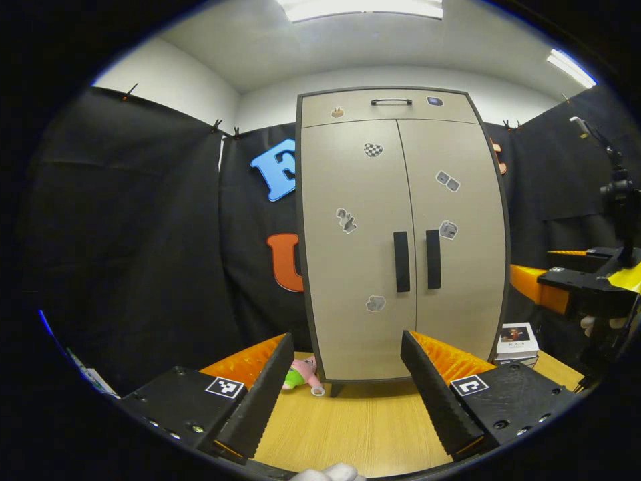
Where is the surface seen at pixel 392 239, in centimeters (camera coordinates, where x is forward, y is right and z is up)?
(45.9, 16.0, 0.3)

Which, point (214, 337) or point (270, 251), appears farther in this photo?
point (270, 251)

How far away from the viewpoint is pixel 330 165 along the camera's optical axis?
48.1 cm

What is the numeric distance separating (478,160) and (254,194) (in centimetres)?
96.8

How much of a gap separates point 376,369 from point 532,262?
1.013 m

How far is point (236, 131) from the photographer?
1022mm

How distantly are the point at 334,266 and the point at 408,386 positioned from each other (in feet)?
2.075

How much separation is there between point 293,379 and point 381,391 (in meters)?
0.328

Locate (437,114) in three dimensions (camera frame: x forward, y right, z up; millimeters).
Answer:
(426, 302, 401)

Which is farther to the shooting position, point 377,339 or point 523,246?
point 523,246

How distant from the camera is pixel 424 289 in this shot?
1.463 ft

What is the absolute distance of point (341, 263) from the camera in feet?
1.582

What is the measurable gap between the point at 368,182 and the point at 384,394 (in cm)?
80.2

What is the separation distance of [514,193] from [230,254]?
58.56 inches

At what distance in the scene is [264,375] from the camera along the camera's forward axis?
8.8cm

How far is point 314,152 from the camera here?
19.19 inches

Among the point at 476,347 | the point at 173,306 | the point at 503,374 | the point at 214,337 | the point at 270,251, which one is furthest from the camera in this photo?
the point at 270,251

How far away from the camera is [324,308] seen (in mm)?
494

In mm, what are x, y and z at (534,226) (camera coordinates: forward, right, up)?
(691, 1104, 95)

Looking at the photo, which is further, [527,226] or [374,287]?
[527,226]

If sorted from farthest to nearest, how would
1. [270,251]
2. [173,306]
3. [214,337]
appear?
[270,251], [214,337], [173,306]

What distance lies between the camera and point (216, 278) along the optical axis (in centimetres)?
87.6

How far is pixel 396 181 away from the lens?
454mm
